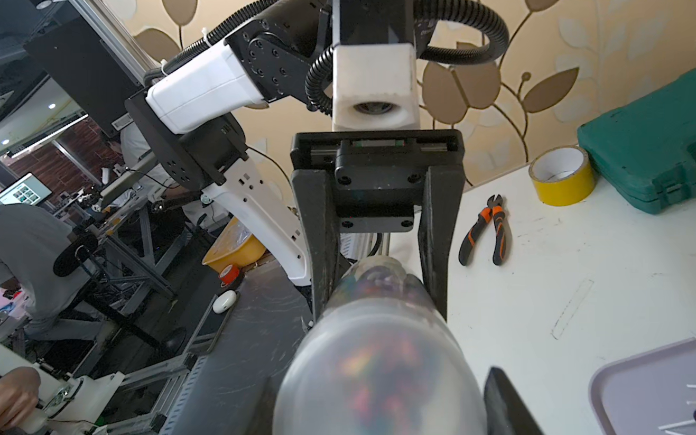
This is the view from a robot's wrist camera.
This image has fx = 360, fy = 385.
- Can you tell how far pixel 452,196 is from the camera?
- 6.9 inches
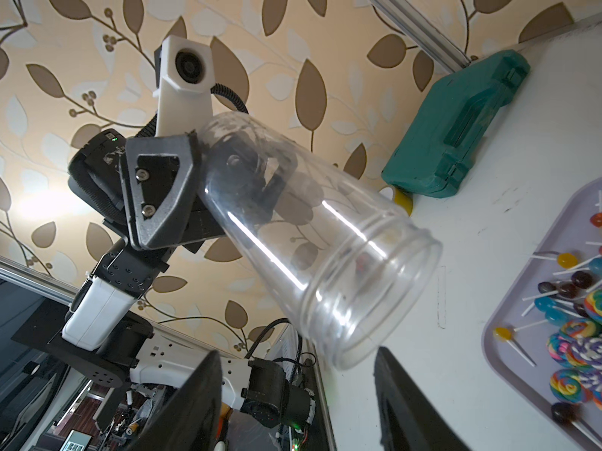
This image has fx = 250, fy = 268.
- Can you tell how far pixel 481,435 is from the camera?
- 10.4 inches
